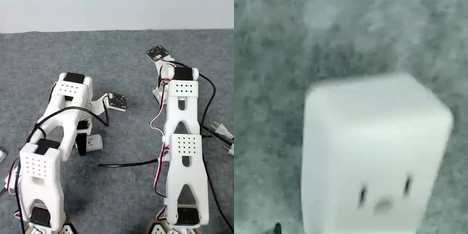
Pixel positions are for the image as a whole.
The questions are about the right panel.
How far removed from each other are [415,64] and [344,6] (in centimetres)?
2.6

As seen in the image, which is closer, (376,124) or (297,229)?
(376,124)

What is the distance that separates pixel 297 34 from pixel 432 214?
74 millimetres

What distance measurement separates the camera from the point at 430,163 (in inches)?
4.24

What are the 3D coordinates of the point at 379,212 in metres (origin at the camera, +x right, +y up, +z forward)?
(0.007, -0.024, 0.110)

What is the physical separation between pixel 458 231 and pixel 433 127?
6.7 centimetres

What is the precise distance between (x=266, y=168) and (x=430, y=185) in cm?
4.6

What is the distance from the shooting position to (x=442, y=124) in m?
0.103

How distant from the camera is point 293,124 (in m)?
0.123

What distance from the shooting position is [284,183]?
12.9 cm

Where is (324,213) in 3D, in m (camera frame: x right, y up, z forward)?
(-0.006, -0.023, 0.106)

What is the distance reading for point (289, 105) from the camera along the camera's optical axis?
0.121 meters

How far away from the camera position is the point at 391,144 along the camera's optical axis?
0.326 feet

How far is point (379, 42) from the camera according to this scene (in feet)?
0.401

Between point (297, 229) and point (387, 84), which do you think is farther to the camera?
point (297, 229)

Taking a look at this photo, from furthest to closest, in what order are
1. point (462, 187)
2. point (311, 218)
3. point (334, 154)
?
point (462, 187) → point (311, 218) → point (334, 154)

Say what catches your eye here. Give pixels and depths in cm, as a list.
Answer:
- white outlet socket [377,169]: 10.2 cm

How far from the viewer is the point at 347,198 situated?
10.3 centimetres
